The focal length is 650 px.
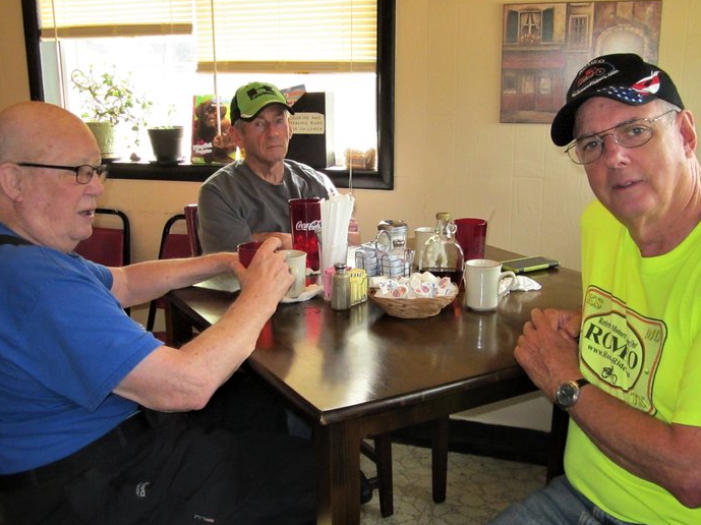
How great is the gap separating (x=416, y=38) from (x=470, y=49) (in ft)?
0.76

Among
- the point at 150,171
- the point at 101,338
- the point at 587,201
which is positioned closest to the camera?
the point at 101,338

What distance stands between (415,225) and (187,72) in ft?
4.62

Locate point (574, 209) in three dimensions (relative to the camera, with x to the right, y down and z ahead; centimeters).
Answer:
(89, -21, 256)

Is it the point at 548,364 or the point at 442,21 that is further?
the point at 442,21

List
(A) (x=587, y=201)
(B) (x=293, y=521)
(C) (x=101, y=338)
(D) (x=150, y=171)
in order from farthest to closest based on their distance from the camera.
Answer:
(D) (x=150, y=171) > (A) (x=587, y=201) > (B) (x=293, y=521) > (C) (x=101, y=338)

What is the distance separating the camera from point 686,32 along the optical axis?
2.31 metres

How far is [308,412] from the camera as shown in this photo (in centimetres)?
106

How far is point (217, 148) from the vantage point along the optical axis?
317cm

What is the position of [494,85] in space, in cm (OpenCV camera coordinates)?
(58, -70, 257)

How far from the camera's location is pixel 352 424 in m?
1.08

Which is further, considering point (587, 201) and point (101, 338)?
point (587, 201)

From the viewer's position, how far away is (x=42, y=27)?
3.35 metres

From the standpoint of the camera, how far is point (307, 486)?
1.37 metres

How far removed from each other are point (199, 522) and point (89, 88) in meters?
2.74

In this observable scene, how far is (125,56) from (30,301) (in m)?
2.58

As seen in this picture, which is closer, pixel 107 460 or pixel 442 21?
pixel 107 460

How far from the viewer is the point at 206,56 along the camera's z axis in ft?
10.2

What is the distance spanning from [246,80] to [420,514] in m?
2.08

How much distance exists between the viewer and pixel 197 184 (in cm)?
317

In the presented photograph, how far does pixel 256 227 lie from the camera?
7.68ft

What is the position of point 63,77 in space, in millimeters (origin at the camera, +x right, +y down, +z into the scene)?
(-1526, -983, 3475)

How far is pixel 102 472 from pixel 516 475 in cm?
175
